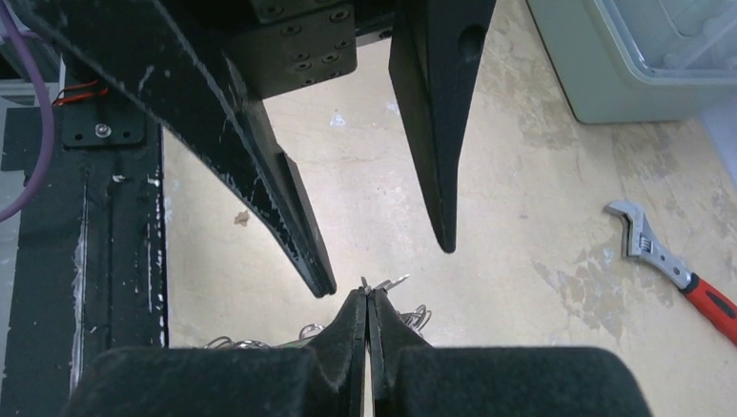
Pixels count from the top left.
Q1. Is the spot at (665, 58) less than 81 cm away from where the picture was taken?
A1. yes

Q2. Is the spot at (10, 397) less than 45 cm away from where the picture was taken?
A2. yes

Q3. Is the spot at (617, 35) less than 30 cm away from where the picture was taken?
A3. no

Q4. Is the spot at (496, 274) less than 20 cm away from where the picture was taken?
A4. no

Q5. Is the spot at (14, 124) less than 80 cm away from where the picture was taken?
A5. yes

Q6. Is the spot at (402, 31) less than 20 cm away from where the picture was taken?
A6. yes

